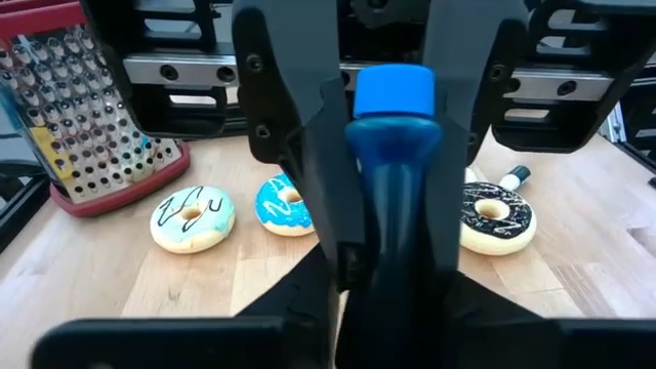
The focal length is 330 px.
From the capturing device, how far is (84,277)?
0.311 meters

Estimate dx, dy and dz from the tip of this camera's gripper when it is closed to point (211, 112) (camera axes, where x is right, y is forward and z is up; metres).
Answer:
(-0.060, 0.028, 0.051)

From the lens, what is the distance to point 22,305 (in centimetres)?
29.1

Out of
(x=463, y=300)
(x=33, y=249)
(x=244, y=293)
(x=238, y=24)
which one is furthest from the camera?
(x=33, y=249)

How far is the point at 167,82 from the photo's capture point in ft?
0.407

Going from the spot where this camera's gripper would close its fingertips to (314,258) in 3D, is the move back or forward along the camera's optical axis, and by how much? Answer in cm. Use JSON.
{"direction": "back", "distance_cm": 2.4}

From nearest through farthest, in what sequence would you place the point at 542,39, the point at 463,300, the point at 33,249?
1. the point at 463,300
2. the point at 542,39
3. the point at 33,249

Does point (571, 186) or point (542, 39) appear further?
point (571, 186)

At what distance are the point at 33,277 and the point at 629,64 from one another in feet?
1.487

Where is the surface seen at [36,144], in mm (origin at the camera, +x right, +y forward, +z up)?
(-281, 314, 42)

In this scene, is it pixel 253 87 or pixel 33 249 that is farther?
pixel 33 249

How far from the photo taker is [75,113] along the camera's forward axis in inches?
12.58

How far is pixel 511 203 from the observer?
31.2 cm

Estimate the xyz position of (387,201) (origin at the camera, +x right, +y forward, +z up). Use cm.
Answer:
(1.2, 7.0, -0.3)

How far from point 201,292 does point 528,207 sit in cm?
30.7

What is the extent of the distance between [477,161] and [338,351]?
0.382 meters

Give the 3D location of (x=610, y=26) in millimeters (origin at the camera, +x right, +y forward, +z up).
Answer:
(96, 113, 56)

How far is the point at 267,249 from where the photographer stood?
12.70 inches

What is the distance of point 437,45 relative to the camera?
0.090 meters

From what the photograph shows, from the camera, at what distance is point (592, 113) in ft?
0.405

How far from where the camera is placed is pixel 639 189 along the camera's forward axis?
35.2 centimetres

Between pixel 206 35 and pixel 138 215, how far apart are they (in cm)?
31.5

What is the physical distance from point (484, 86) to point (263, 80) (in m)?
0.069

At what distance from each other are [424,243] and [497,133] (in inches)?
3.44

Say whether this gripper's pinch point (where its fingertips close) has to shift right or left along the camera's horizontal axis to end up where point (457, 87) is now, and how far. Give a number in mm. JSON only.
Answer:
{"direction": "right", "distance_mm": 23}

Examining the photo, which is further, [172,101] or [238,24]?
[172,101]

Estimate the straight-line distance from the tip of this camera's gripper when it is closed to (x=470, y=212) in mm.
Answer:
232
